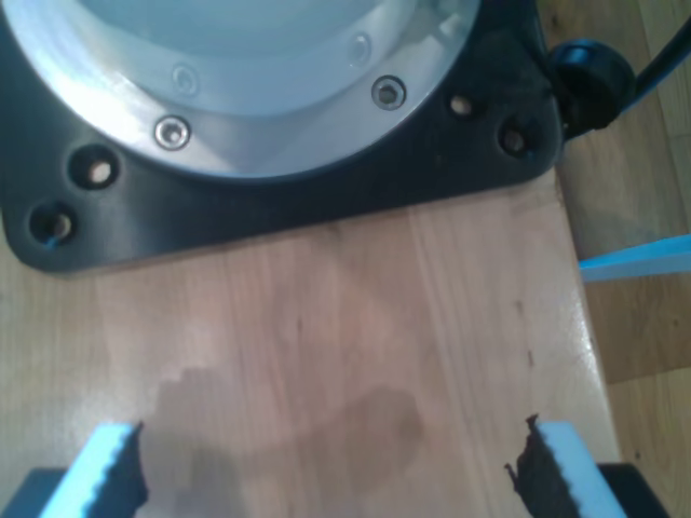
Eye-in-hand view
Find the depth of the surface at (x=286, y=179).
About 159 mm.
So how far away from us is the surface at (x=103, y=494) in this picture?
Around 106 mm.
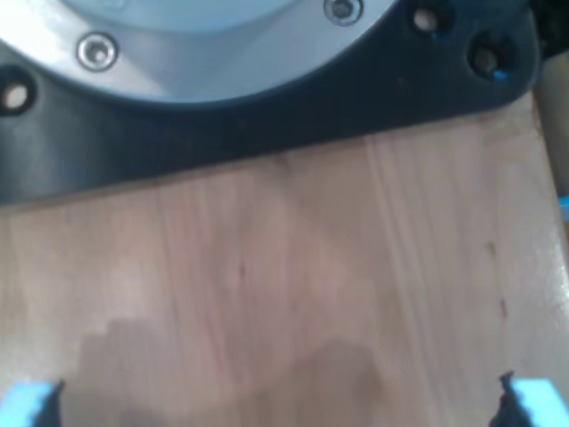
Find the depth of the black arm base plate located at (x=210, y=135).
About 160 mm.
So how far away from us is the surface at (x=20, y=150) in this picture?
Around 170 mm.
